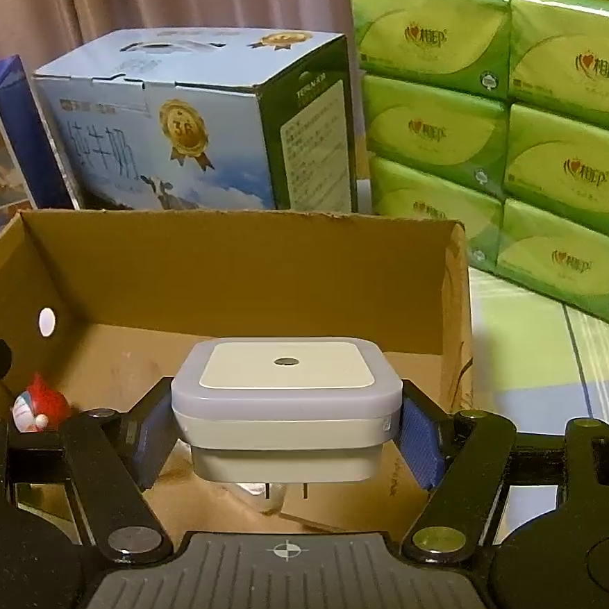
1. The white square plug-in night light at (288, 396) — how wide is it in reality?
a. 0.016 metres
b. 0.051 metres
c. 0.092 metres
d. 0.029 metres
b
